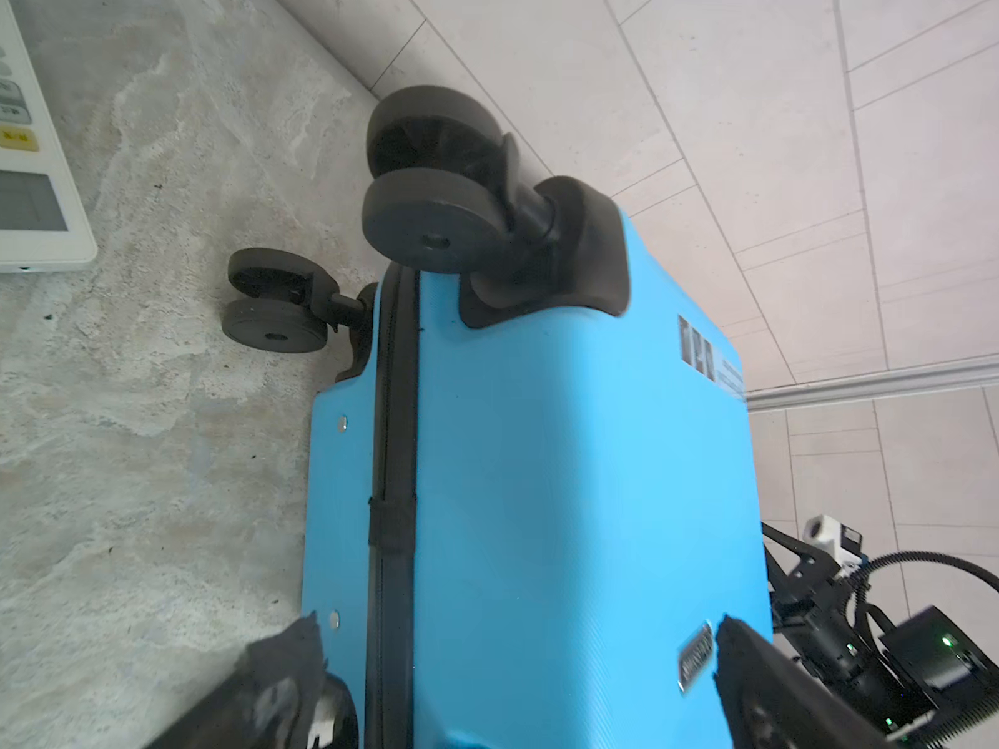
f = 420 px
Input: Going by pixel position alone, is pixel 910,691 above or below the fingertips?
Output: below
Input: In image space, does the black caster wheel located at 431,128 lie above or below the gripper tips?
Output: above
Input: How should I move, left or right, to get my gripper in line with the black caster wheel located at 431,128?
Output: left
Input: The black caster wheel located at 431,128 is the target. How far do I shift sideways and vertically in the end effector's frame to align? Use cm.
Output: 3.2 cm to the left, then 10.0 cm up
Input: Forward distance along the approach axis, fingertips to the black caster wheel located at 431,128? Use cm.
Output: 11.6 cm
